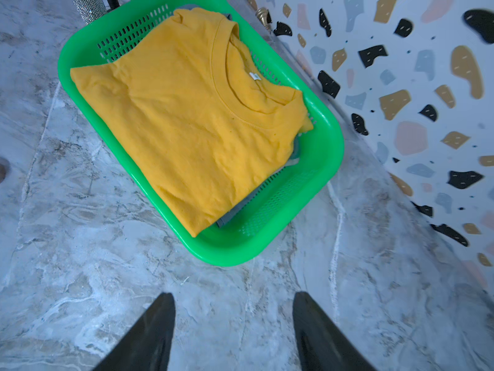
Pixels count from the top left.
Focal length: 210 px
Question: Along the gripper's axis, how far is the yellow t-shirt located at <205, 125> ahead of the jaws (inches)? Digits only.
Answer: 9.0

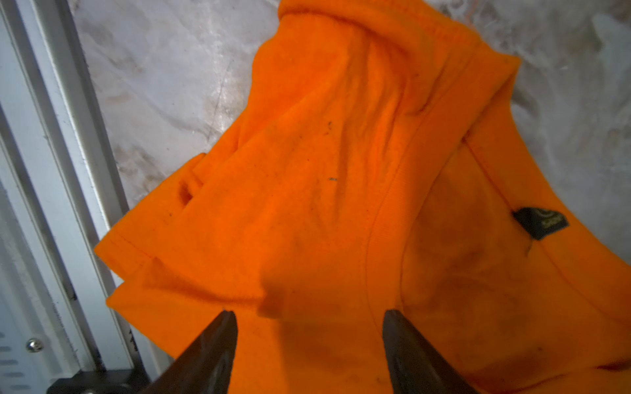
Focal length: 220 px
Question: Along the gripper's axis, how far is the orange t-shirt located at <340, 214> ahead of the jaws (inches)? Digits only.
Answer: 1.4

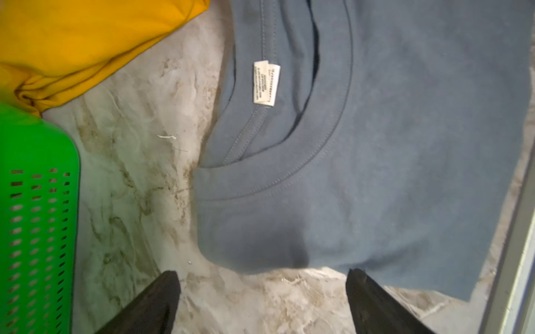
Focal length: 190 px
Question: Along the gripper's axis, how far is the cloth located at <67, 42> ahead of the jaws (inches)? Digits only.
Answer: 4.4

